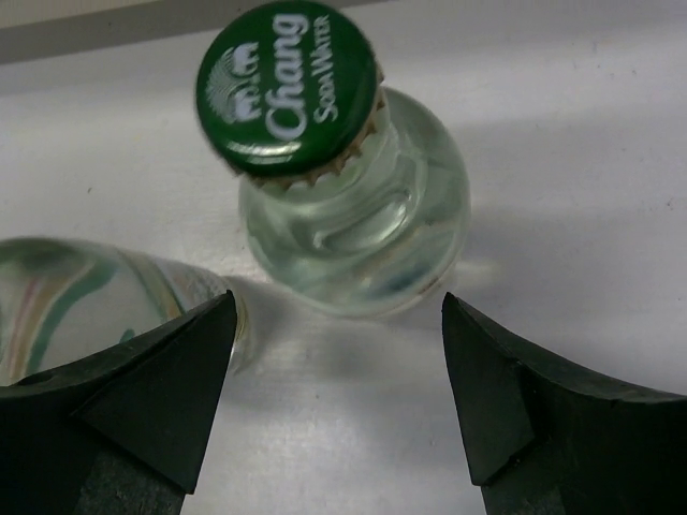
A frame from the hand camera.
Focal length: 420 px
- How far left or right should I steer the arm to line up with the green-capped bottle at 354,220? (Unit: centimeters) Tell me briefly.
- Close to 0.6 cm right.
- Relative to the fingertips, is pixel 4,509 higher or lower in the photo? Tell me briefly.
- Pixel 4,509 is lower in the photo.
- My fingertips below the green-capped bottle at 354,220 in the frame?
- Yes.
